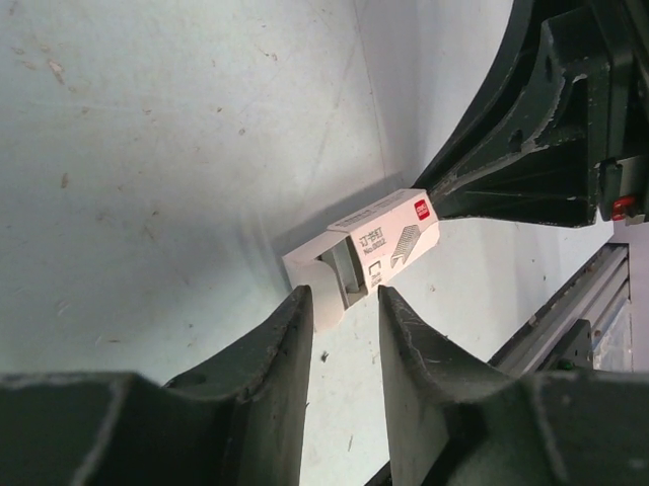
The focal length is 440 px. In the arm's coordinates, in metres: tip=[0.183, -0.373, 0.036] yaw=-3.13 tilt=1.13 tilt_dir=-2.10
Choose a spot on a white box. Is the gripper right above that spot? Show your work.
White box: at (374, 242)
Going straight down, the gripper lands at: (287, 290)
Error right in the picture ≈ 0.028 m
Error up in the picture ≈ 0.019 m
Picture right, in the arm's axes = (cos(yaw), sin(yaw)) = (cos(-3.13), sin(-3.13)) = (-1.000, -0.012)
Picture up, in the arm's axes = (-sin(yaw), cos(yaw)) = (0.012, -1.000)
Move = error right · picture right + error up · picture up = 0.028 · (-1.000, -0.012) + 0.019 · (0.012, -1.000) = (-0.028, -0.019) m
Target = tip + move = (0.183, -0.373) + (-0.028, -0.019) = (0.155, -0.392) m
Length of the move = √((-0.028)² + (-0.019)²) = 0.034 m
Lined up (within 0.02 m)? 0.034 ≥ 0.02, so no
